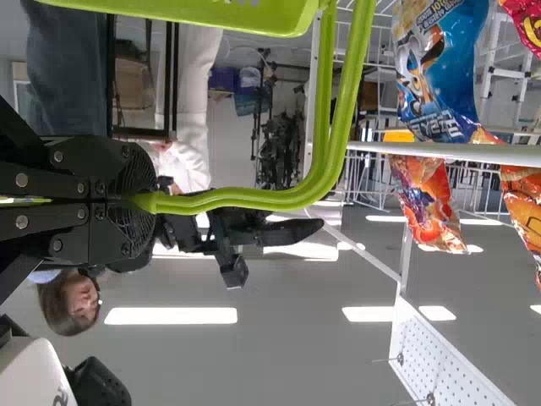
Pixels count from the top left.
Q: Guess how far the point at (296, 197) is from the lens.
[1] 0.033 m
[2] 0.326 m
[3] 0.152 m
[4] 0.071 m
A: [3]
